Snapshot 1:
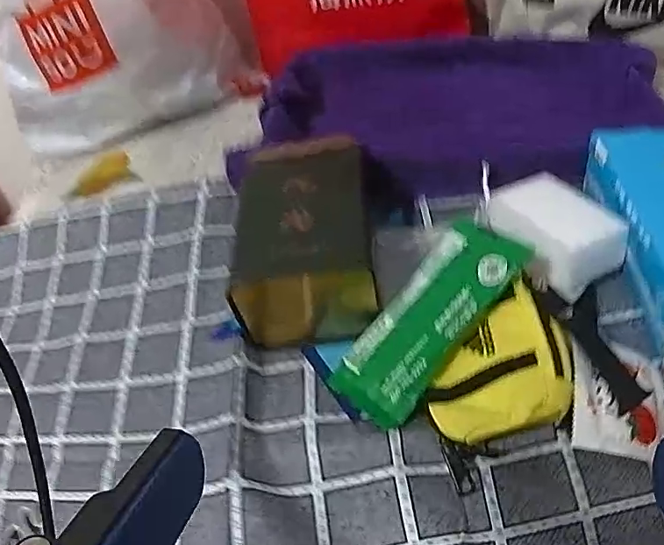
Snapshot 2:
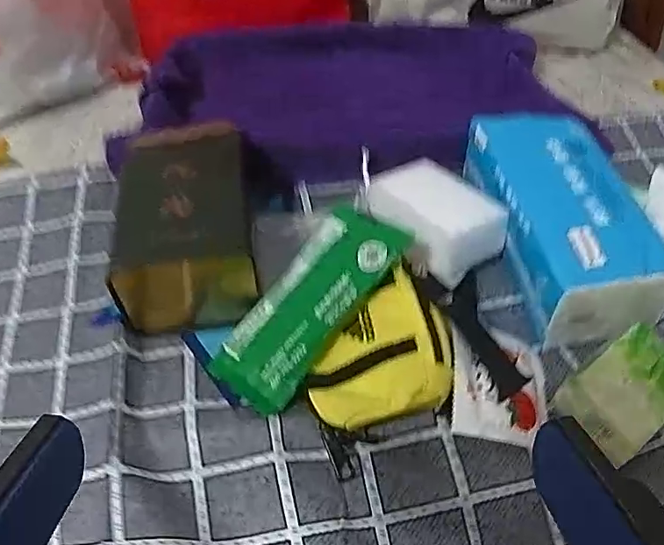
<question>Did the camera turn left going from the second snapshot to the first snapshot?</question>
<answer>Yes</answer>
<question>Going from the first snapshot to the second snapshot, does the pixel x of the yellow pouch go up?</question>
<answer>No</answer>
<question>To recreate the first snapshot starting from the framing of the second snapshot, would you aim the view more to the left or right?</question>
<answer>Left</answer>
